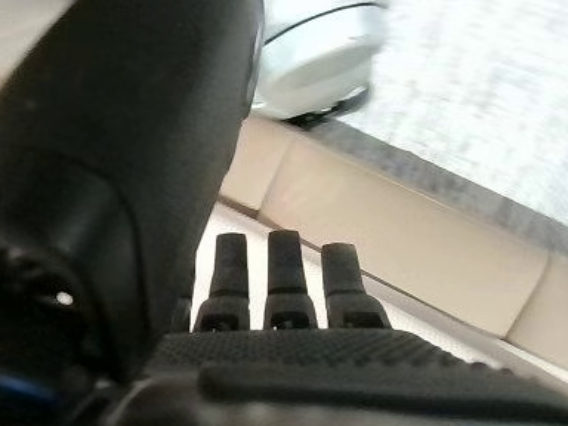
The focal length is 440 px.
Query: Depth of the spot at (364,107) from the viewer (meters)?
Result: 0.55 m
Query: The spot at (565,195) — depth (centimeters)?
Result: 55 cm
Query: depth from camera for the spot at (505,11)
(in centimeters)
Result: 52 cm
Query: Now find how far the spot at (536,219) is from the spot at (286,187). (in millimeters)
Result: 342 mm
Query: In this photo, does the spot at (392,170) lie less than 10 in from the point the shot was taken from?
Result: no
